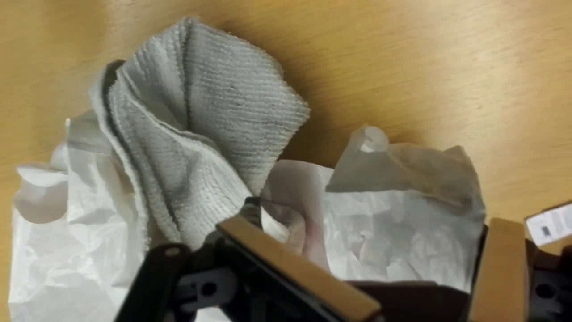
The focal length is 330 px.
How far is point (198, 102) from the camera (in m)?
0.241
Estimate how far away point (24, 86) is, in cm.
31.1
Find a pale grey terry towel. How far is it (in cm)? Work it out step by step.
Pixel: (201, 112)
Edge pixels: (134, 55), (257, 193)
Span in the image = sqrt((257 - 134)**2 + (193 - 55)**2) = 185 px
True span ~ 13.2 cm
Distance from the camera = focal length * true span / span in the image = 330 * 13.2 / 185 = 23.5 cm
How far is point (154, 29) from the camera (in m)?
0.276
